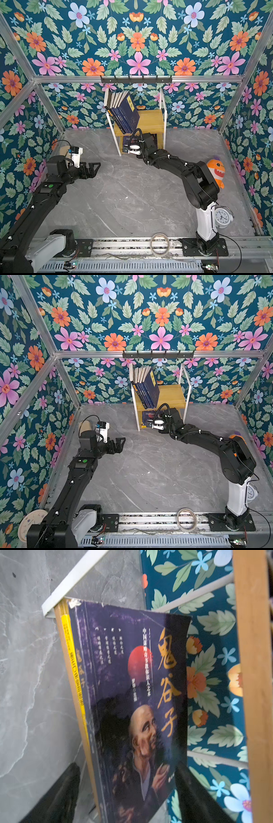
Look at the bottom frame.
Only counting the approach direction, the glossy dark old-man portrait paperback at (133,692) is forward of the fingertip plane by 7.3 centimetres.
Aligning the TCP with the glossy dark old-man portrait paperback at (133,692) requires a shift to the right.
